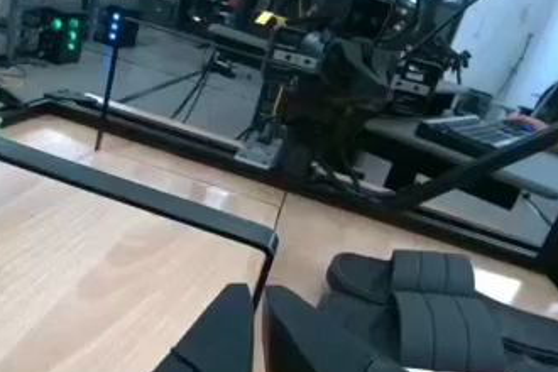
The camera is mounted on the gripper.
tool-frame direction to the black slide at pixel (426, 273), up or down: down
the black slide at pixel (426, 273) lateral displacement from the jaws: 171 millimeters right
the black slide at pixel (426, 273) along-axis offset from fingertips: 322 millimeters
